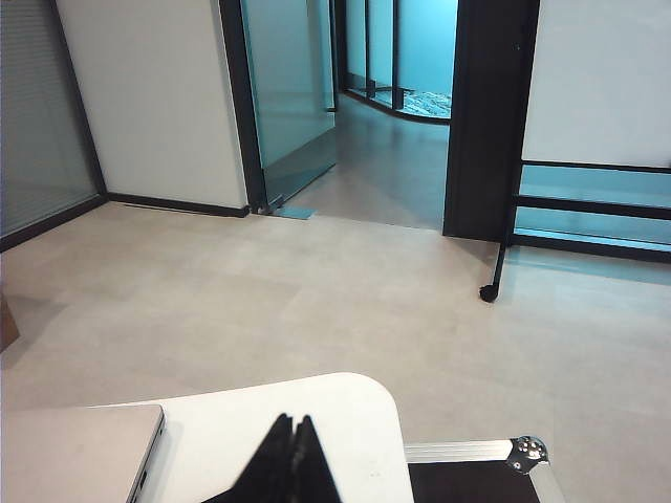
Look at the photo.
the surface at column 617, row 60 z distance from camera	150.3 centimetres
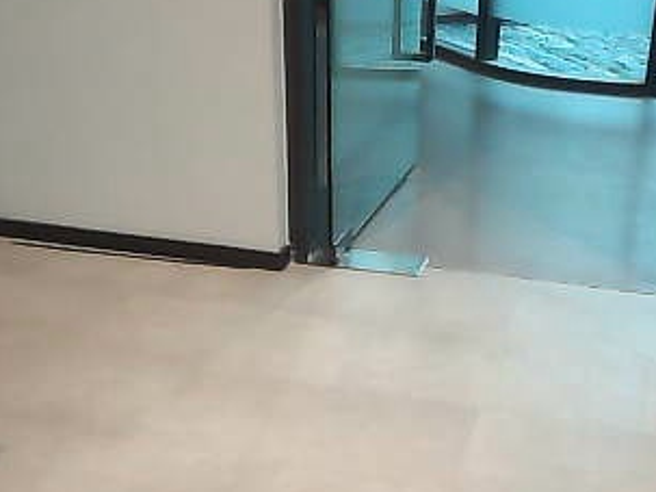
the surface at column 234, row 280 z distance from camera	256.0 centimetres
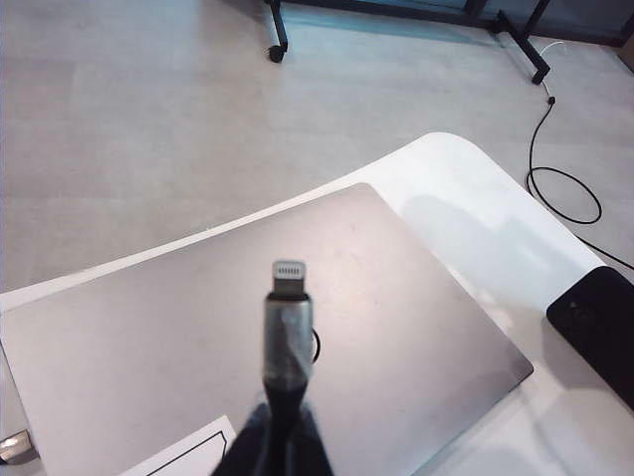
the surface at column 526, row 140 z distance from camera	185.0 centimetres
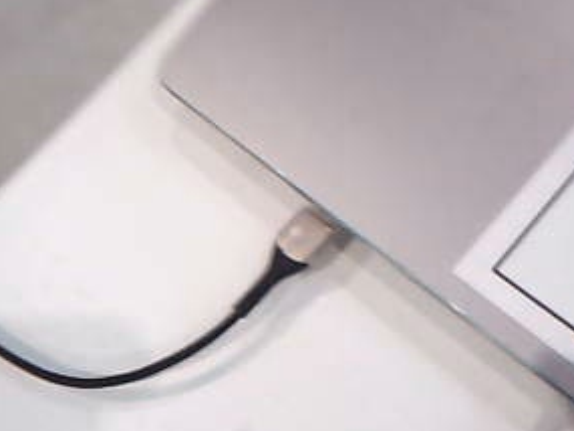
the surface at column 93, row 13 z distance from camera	130.0 centimetres
